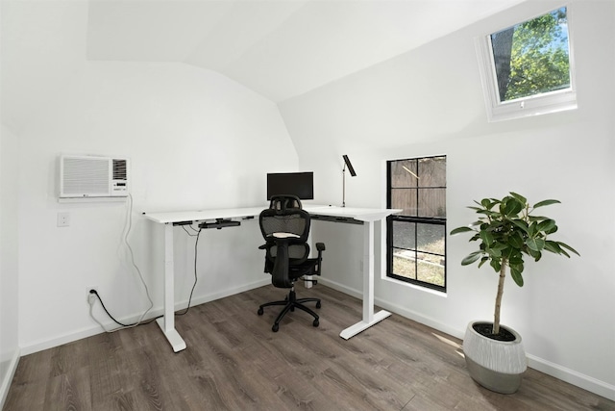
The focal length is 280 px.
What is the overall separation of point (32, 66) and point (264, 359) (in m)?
2.56

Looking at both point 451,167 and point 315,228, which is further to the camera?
point 315,228

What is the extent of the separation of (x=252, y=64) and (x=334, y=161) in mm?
1550

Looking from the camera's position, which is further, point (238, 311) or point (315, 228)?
point (315, 228)

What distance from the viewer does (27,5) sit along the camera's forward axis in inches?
49.0

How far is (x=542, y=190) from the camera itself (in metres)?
2.13

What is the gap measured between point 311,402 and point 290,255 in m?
1.26

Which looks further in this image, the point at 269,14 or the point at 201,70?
the point at 201,70

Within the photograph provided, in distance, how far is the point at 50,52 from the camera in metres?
1.78

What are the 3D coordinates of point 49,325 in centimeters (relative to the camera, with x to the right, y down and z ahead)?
(-224, 104, 244)

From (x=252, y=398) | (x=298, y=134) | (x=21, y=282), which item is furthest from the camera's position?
(x=298, y=134)

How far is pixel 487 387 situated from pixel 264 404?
1541mm

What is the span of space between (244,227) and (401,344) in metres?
2.26

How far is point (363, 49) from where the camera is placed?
2441mm

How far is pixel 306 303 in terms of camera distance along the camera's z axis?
11.1 ft

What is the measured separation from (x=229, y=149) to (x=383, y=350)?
280 centimetres

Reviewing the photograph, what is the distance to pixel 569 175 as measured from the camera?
6.58 ft

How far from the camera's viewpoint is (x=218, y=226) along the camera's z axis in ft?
8.45

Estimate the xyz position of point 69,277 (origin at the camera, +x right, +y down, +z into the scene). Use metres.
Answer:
(-2.14, 0.65, 2.52)

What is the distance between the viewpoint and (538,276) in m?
2.16

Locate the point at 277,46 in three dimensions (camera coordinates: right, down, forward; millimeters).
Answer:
(-281, -1472, 2605)

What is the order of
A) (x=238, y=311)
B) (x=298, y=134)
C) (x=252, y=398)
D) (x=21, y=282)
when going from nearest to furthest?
(x=252, y=398) → (x=21, y=282) → (x=238, y=311) → (x=298, y=134)

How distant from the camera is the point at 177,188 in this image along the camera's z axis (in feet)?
10.2
